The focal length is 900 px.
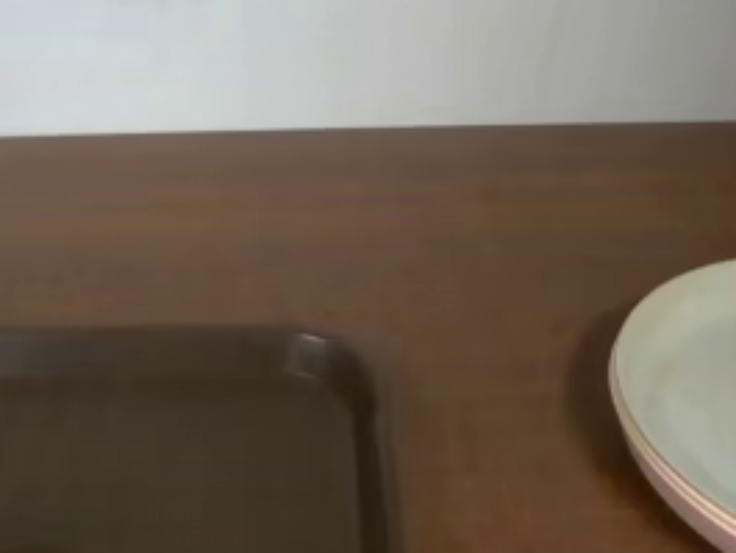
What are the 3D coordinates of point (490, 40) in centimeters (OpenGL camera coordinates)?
(8.0, 15.7, -59.5)

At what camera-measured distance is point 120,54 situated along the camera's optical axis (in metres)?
0.58

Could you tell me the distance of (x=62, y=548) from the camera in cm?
30.6

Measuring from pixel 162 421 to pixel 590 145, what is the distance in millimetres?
362

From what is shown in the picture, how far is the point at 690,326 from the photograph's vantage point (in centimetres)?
40.1

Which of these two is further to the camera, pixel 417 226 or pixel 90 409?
pixel 417 226

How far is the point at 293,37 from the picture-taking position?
0.58 meters

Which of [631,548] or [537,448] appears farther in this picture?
[537,448]

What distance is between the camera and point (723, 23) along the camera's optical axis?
1.966 feet

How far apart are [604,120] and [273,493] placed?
40.7 cm

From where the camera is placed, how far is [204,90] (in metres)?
0.60

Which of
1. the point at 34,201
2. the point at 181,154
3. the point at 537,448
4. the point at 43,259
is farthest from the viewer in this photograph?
the point at 181,154

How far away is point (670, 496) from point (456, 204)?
247 millimetres

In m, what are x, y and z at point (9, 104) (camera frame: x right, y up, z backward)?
(-0.244, 0.117, -0.594)

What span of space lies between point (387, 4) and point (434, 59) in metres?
0.05

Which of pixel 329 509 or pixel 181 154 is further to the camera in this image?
pixel 181 154

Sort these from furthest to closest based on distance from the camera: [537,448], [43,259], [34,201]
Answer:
1. [34,201]
2. [43,259]
3. [537,448]

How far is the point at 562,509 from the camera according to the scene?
33.1 cm

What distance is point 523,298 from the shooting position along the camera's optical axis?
44.5 centimetres

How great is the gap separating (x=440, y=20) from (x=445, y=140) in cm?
7.8

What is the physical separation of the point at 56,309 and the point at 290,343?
125 mm

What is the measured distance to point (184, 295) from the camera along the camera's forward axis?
442 millimetres

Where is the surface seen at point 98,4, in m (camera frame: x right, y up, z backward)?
(-0.174, 0.175, -0.562)
